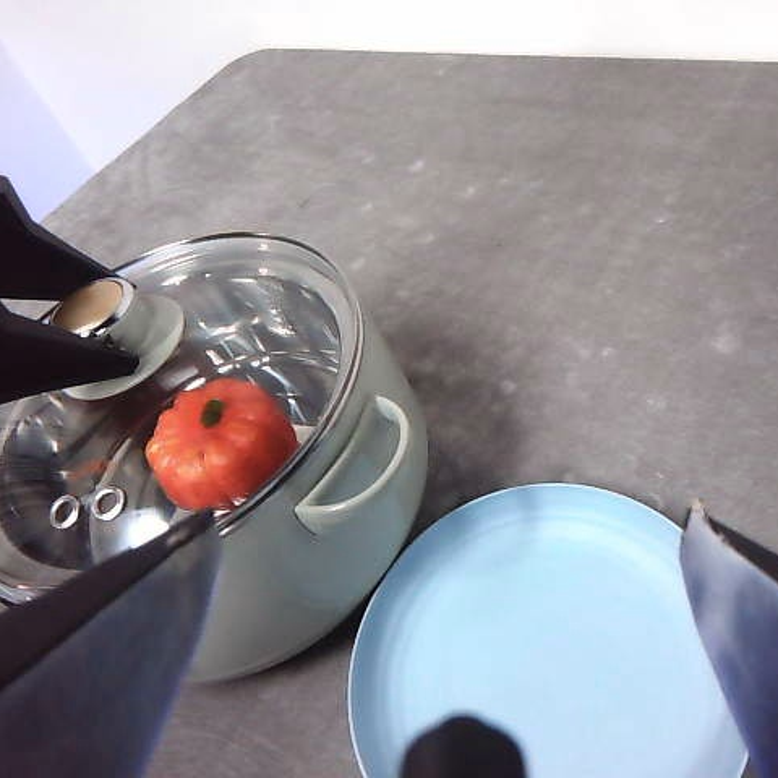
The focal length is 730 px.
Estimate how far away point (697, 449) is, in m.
0.440
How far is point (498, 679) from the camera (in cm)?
38.4
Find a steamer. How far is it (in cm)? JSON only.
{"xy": [328, 504], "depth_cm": 34.7}
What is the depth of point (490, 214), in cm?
64.0
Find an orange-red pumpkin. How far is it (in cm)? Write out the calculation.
Location: (216, 446)
Edge pixels: (163, 491), (271, 395)
Size in pixels = √((271 - 163)² + (491 - 395)²) = 144 px
Physical size ≈ 7.9 cm
Depth = focal length × physical size / size in pixels = 730 × 7.9 / 144 = 40.0 cm
